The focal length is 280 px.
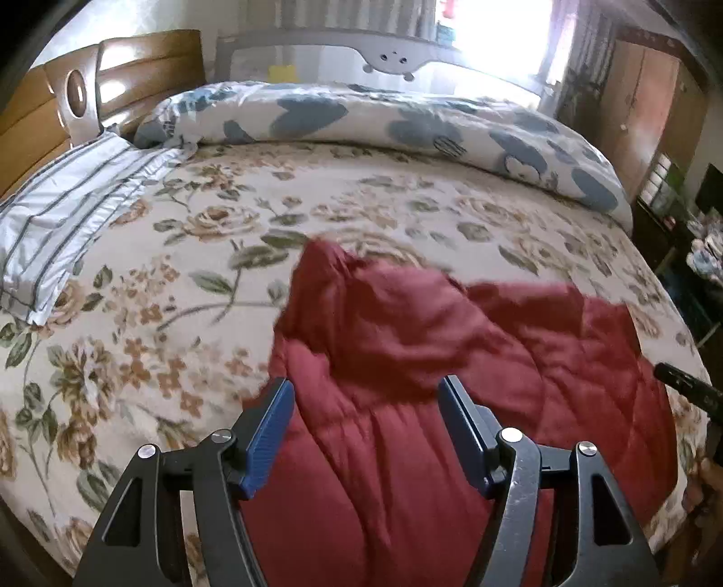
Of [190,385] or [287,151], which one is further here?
[287,151]

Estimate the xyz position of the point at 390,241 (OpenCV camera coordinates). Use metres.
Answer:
(0.048, -0.111, 0.480)

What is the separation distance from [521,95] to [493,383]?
1791 millimetres

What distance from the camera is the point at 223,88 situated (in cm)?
80.4

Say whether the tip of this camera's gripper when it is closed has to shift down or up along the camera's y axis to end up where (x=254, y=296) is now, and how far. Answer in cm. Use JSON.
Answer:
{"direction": "up", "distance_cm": 4.8}

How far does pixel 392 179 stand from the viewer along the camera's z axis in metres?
0.66

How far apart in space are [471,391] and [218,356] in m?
0.27

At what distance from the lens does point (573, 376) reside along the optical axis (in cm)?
19.8

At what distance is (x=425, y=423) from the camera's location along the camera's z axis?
6.58 inches

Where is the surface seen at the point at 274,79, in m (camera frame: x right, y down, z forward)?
(-0.517, -1.344, 1.231)

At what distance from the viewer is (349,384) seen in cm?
18.9

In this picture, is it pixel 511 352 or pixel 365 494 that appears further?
pixel 511 352

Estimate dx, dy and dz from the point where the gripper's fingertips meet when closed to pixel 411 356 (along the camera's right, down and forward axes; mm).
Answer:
(35, 0, 68)

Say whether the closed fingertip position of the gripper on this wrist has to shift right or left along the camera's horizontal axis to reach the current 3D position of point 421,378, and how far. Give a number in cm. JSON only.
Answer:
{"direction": "right", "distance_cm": 4.1}

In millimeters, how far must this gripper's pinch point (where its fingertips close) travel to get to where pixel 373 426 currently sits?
52

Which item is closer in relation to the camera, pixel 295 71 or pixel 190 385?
pixel 190 385

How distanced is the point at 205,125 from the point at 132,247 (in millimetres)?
615

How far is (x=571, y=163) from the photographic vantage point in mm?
807

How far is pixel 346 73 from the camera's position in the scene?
1.24 meters

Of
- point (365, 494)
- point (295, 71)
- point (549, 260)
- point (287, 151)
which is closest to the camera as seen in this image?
point (365, 494)

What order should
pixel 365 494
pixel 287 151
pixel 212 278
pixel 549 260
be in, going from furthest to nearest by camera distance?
pixel 287 151, pixel 549 260, pixel 212 278, pixel 365 494

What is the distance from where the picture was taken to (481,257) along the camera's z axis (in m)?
0.49

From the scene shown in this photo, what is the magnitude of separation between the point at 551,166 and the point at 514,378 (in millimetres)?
1022

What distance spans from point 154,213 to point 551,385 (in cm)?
72.9

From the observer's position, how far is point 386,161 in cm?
75.5

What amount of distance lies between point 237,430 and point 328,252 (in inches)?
7.73

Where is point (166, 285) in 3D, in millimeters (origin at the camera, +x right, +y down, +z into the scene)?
(-293, -31, 356)
